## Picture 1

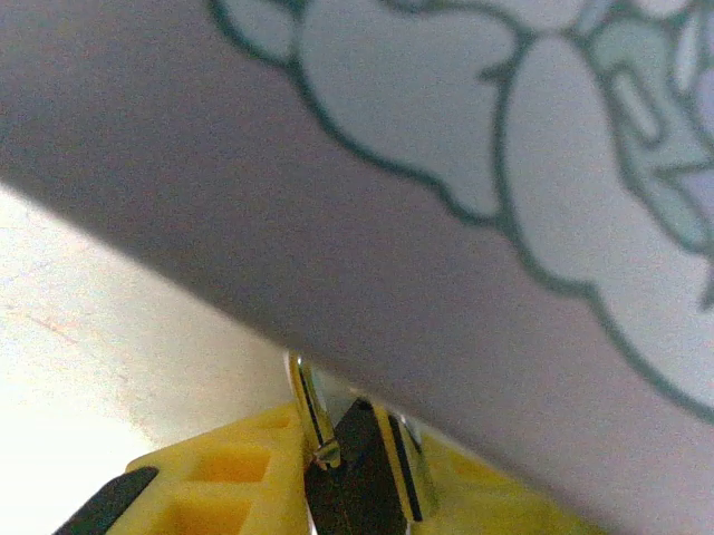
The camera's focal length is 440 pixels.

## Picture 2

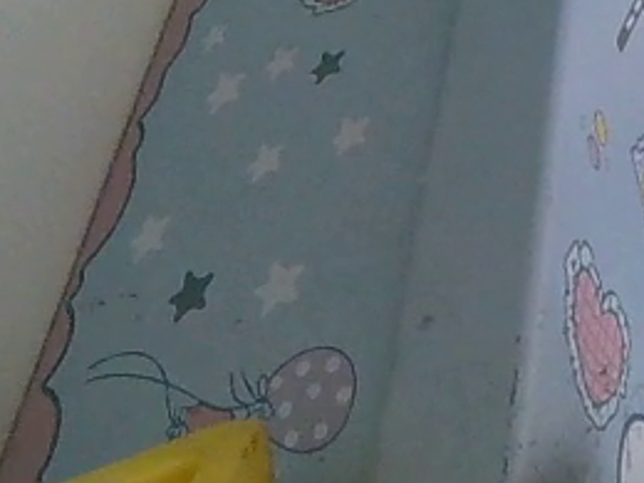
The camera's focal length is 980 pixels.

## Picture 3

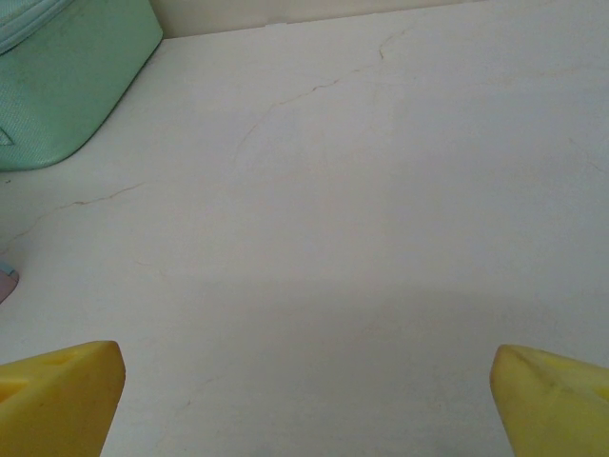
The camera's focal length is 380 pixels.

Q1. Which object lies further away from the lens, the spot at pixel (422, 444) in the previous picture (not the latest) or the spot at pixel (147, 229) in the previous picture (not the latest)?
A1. The more distant is the spot at pixel (147, 229) in the previous picture (not the latest).

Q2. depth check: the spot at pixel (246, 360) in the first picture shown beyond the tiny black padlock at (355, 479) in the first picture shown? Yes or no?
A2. Yes.

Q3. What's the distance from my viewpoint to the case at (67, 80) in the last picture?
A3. Depth: 269 mm.

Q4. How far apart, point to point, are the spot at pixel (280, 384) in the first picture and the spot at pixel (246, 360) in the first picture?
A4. My estimate is 9 mm.

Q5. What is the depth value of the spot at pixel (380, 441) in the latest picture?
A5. 138 mm or so.

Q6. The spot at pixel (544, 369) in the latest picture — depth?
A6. Around 76 mm.

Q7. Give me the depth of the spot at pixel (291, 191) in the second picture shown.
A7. The depth is 118 mm.

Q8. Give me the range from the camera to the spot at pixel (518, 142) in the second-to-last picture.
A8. It's 97 mm away.

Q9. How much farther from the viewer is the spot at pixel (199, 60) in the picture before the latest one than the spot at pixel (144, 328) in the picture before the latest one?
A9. My estimate is 21 mm.

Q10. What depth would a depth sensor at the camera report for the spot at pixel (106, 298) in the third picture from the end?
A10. It's about 87 mm away.

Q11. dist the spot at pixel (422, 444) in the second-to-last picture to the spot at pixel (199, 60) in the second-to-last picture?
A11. I get 77 mm.

